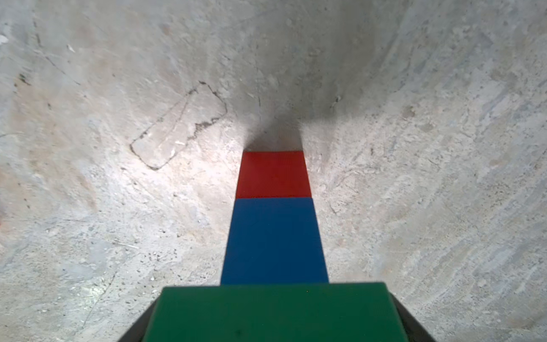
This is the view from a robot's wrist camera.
Input: Can you tell how far the point at [518, 250] is from the camera in mm?
Output: 188
Input: Can you tell how far the green top brick @ [274, 326] is from the camera in mm?
Output: 71
Input: Can you tell how far the point at [435, 110] is from the camera in mm?
Output: 140
Input: Can you tell how far the point at [336, 183] is from the camera in mm?
Output: 160
Input: Can you tell how far the point at [541, 185] is from the camera in mm?
Output: 163
Input: Can you tell how far the point at [418, 47] is from the camera in mm?
Output: 125
